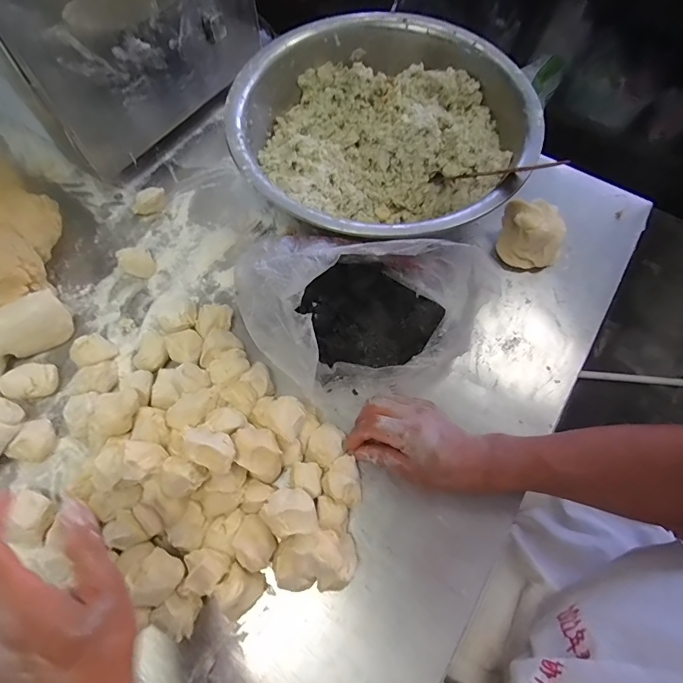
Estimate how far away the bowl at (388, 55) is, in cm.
57.5
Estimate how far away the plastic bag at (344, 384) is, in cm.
46.2
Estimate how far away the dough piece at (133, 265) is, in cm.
54.1
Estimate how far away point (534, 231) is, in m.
0.522
